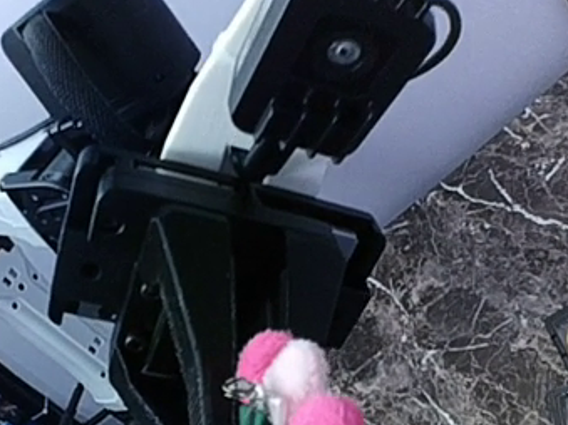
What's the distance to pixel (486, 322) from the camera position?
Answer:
0.533m
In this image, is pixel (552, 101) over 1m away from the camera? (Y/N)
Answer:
N
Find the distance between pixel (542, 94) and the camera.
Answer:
0.756m
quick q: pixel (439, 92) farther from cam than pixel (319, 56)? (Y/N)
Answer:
Y
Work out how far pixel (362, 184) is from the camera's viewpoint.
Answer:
0.734m
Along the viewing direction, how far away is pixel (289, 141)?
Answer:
0.148m
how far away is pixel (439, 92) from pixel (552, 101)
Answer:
0.159m
